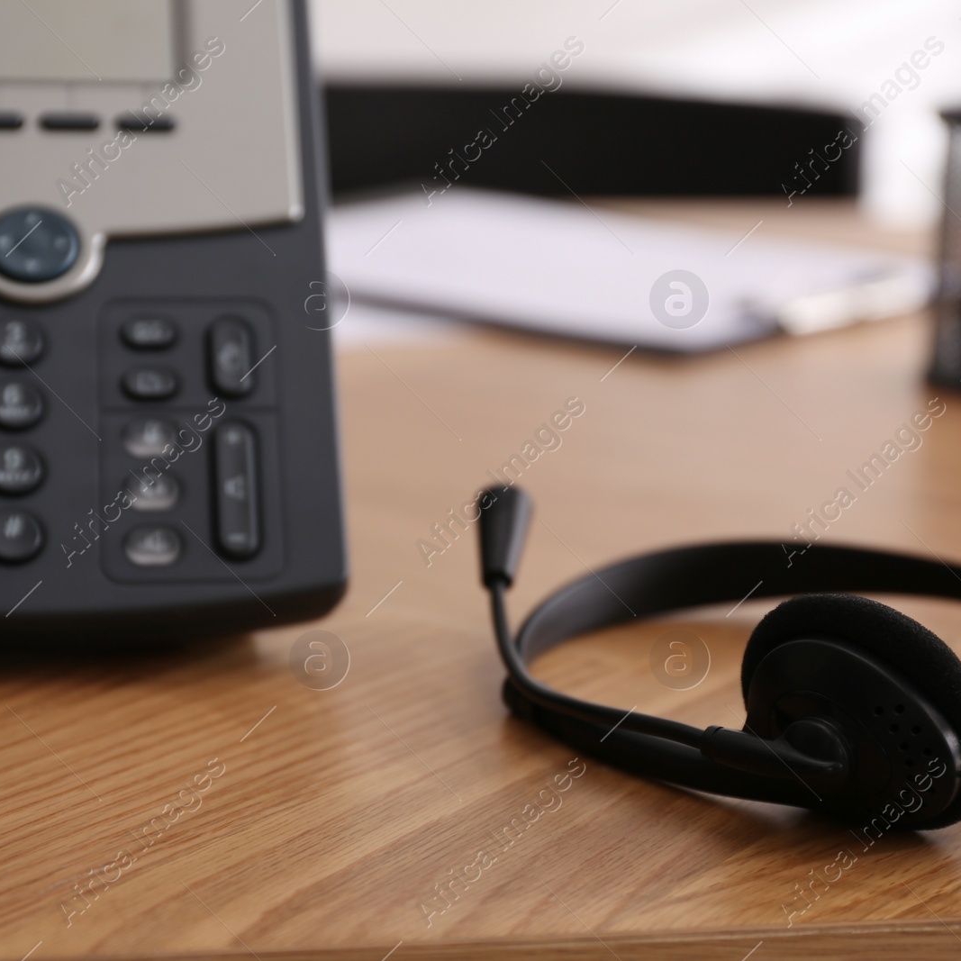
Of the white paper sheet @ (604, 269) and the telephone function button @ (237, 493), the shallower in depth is the telephone function button.
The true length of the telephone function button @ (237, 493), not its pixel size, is 30 millimetres.
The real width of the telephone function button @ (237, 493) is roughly 10 millimetres.
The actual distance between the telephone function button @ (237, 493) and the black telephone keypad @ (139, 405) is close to 30 millimetres.
